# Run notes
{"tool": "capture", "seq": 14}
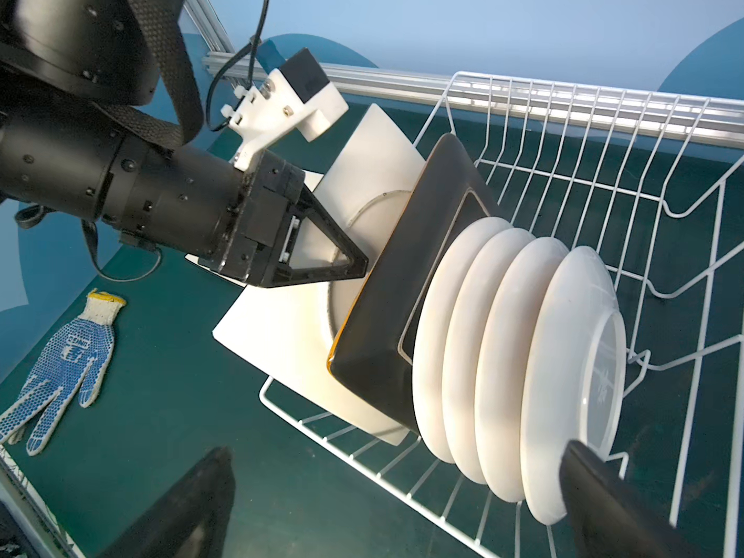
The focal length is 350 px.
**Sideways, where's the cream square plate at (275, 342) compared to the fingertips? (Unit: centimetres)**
7.5cm left.

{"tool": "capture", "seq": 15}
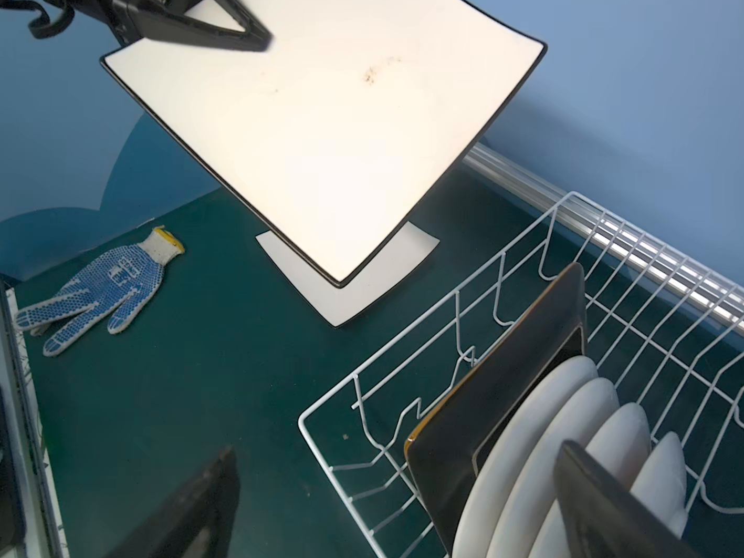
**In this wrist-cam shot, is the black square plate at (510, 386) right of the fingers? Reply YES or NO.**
YES.

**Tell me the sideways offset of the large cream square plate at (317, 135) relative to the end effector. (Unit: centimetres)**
4.4cm left.

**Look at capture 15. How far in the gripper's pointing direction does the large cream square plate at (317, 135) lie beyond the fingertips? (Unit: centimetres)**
18.6cm.

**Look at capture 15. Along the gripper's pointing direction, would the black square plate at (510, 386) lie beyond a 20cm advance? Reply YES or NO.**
NO.

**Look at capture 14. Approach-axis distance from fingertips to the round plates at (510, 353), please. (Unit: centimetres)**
11.2cm.

